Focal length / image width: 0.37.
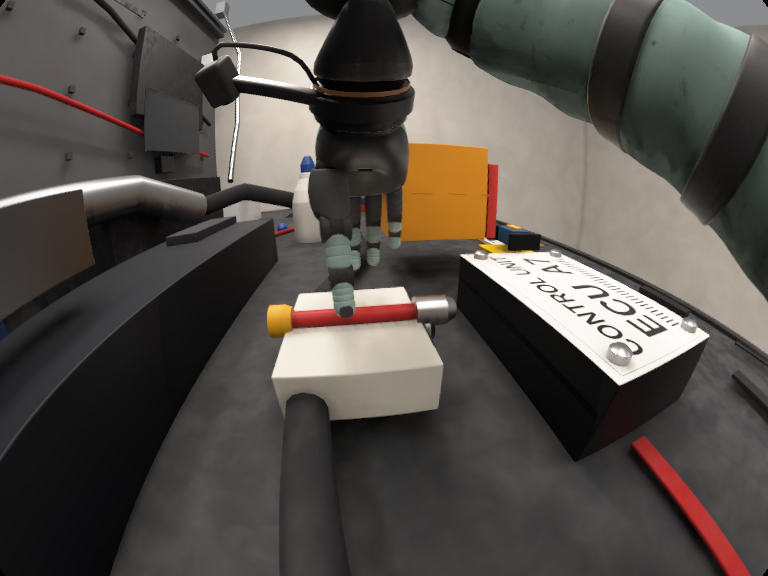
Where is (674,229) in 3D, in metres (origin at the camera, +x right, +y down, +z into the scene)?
(3.000, -0.604, 1.824)

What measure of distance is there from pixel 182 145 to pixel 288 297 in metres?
1.791

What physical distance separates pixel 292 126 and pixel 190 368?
9.674 ft

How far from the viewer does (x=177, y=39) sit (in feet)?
3.623

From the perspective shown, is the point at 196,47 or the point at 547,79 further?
the point at 196,47

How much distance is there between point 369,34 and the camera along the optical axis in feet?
0.300

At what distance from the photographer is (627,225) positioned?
2.504 meters

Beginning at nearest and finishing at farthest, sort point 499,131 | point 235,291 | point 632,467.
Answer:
1. point 632,467
2. point 235,291
3. point 499,131

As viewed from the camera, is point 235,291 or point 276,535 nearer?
point 276,535

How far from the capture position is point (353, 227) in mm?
298

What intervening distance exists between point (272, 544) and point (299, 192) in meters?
0.926

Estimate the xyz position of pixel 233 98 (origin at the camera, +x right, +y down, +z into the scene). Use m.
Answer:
(-0.080, -0.101, 0.114)

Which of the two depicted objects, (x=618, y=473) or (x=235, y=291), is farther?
(x=235, y=291)

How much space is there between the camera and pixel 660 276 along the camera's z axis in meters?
2.082

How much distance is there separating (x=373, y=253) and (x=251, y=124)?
10.004 feet

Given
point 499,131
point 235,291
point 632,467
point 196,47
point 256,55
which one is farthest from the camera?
point 499,131

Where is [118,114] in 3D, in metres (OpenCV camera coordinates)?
(-1.432, -0.936, 0.858)

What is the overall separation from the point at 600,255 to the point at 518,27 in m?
4.106

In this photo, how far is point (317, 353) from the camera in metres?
0.223

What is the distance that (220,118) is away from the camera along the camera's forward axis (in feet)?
7.723

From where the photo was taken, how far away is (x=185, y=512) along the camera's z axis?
0.133m

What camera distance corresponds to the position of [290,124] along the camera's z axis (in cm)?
251.9

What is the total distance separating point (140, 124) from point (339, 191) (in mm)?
1913
